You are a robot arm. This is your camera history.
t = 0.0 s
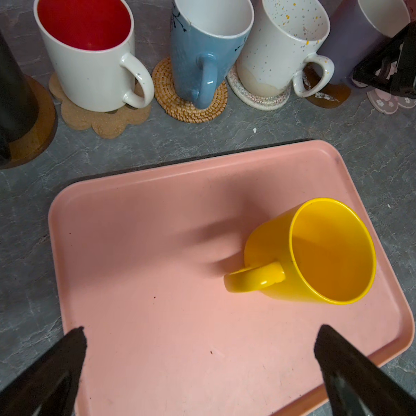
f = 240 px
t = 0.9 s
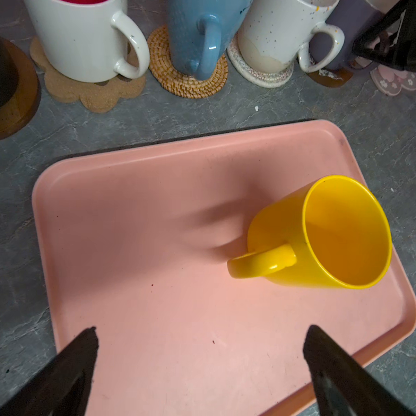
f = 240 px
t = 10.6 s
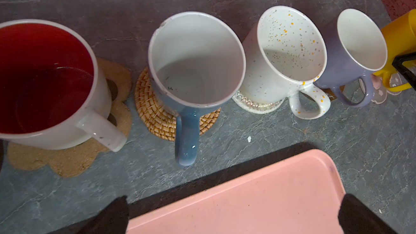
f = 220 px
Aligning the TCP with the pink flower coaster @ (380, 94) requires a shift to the right.
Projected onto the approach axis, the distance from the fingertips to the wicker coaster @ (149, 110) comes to 15.2 centimeters.
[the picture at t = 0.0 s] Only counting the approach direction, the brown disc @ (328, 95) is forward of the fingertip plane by 34.7 centimeters.
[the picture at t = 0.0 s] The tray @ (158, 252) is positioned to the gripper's left.
